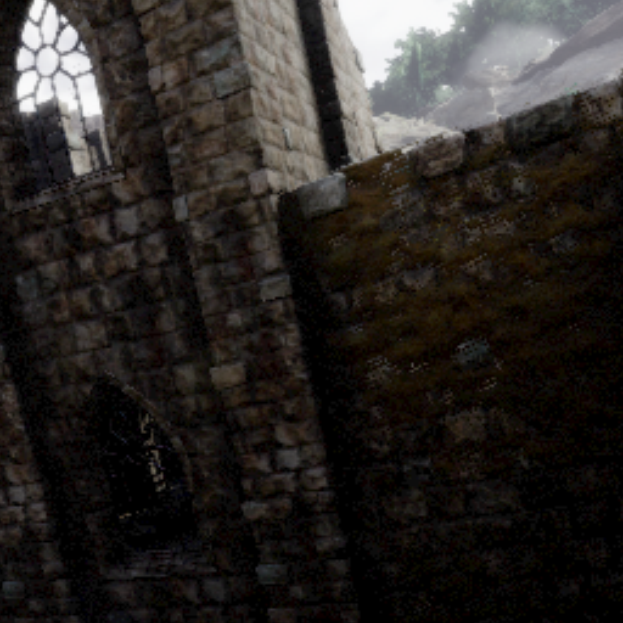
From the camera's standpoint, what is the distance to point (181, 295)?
37.4 feet

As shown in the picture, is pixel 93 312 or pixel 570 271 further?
pixel 93 312

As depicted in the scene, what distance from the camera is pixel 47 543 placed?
1180 cm

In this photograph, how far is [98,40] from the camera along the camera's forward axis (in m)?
11.6

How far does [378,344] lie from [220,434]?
2.61 meters

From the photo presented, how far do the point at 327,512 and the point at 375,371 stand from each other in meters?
2.02

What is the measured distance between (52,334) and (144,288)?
176 cm

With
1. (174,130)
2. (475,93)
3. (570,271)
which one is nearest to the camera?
(570,271)

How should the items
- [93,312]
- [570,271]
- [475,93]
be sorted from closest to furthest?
1. [570,271]
2. [93,312]
3. [475,93]

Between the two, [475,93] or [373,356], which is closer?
[373,356]

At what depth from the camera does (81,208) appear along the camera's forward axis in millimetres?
11717

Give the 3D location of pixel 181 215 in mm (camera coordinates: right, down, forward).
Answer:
(-1839, -1244, 10991)

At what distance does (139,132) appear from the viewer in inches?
452

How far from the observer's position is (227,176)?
1086 centimetres

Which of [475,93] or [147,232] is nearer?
[147,232]

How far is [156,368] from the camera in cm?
1152

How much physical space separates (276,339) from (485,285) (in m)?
2.66

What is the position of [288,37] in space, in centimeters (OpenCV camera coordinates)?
(-56, -440, 1449)

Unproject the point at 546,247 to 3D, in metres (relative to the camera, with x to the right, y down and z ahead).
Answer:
(2.66, -0.63, 10.30)

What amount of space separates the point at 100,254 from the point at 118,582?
5239 mm

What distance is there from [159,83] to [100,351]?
378 cm

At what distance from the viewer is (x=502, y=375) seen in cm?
1044

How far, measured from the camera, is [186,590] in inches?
457
